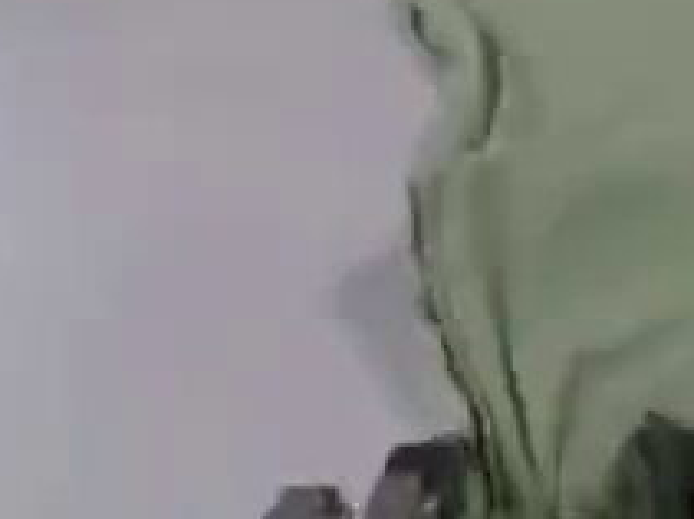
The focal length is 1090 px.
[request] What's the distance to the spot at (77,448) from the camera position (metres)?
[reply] Its depth is about 0.25 meters.
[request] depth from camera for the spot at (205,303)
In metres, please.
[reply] It's 0.27 meters away.
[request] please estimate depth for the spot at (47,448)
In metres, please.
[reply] 0.25 meters or so.
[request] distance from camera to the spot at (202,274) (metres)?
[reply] Around 0.28 meters.
